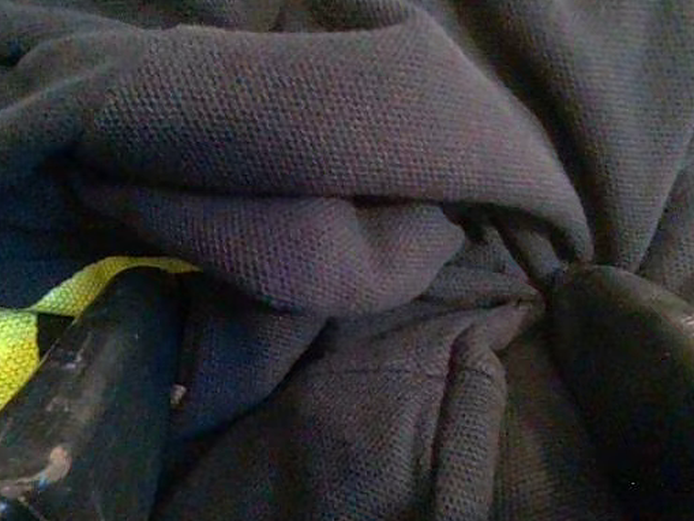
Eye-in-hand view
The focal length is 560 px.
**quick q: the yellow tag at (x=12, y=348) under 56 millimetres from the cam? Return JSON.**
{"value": false}

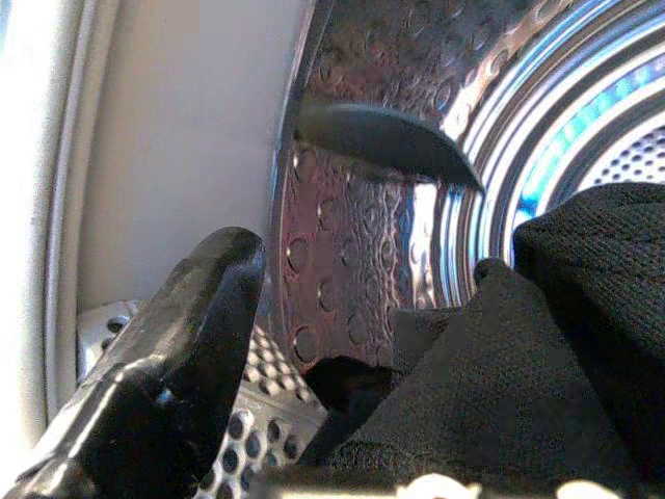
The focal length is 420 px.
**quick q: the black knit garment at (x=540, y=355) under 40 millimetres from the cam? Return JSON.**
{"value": false}

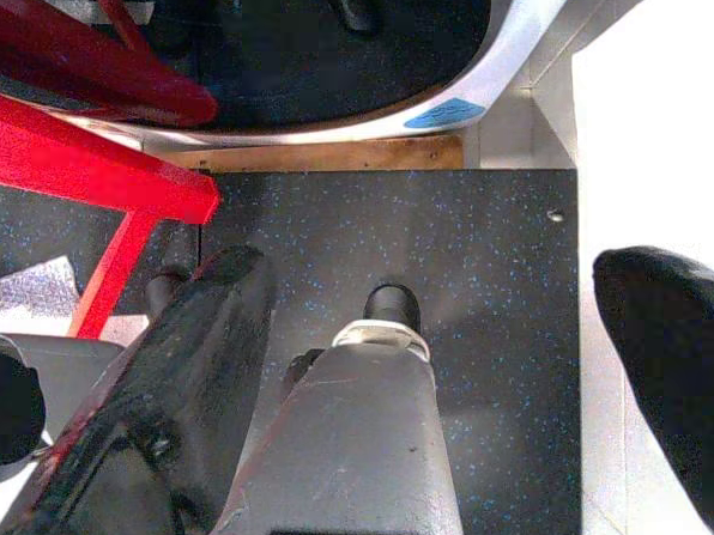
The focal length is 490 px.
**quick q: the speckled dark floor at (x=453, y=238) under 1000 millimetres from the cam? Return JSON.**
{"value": true}

